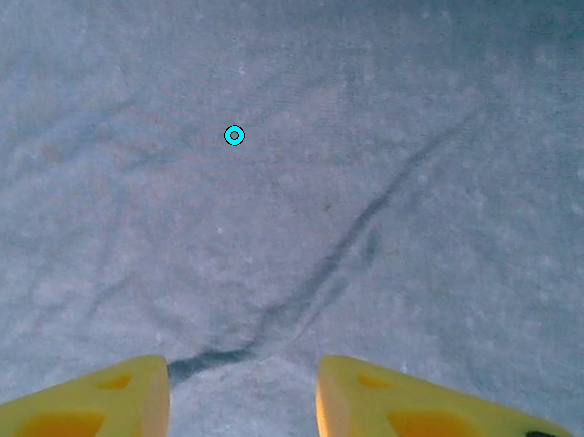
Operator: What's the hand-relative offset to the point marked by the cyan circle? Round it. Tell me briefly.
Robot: The move is 0 centimetres left, 0 centimetres up and 12 centimetres forward.
